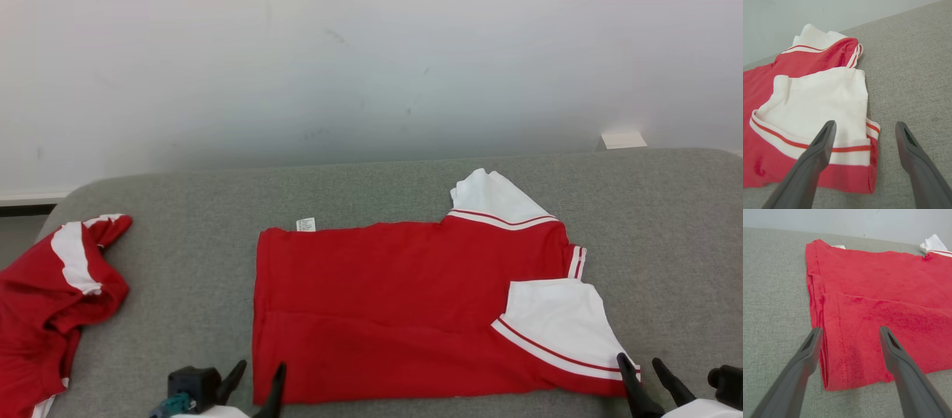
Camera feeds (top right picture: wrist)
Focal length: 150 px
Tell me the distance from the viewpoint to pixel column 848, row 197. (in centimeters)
roughly 12 centimeters
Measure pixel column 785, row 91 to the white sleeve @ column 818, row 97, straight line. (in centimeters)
roughly 4 centimeters
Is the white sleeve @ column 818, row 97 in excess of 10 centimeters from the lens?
yes
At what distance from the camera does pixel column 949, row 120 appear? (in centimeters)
roughly 13 centimeters
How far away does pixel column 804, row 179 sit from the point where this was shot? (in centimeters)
roughly 7 centimeters
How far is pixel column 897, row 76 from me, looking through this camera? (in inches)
roughly 7 inches
